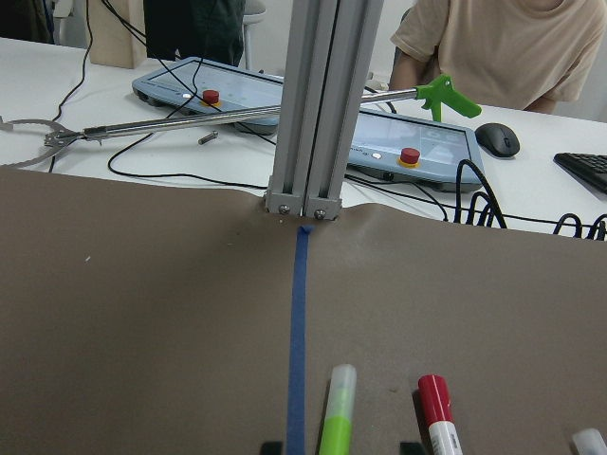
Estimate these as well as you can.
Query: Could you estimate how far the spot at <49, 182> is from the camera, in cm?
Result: 40.4
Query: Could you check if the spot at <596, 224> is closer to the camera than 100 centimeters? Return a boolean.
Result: true
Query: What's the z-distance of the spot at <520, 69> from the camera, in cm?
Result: 116.3
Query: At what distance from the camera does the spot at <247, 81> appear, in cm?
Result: 90.9
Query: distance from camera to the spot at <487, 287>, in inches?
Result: 14.6
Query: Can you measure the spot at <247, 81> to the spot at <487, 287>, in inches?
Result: 27.5
